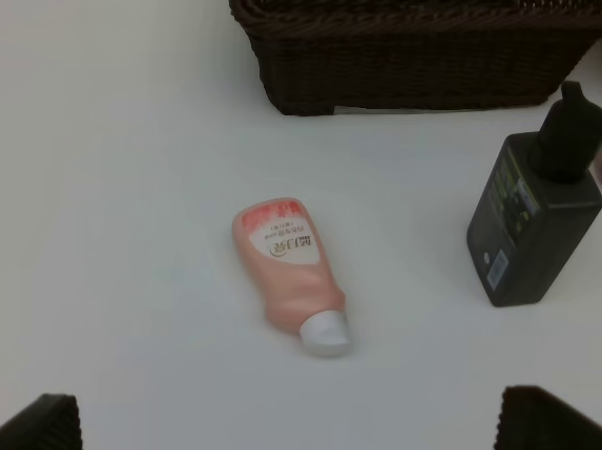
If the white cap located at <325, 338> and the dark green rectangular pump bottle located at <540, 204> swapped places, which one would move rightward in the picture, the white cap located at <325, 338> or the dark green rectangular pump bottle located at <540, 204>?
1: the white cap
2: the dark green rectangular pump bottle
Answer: 1
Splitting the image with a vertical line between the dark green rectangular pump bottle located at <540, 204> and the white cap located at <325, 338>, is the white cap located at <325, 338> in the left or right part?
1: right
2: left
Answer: 2
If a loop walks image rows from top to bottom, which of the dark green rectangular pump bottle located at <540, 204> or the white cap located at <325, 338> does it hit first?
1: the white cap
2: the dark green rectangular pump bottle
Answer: 2
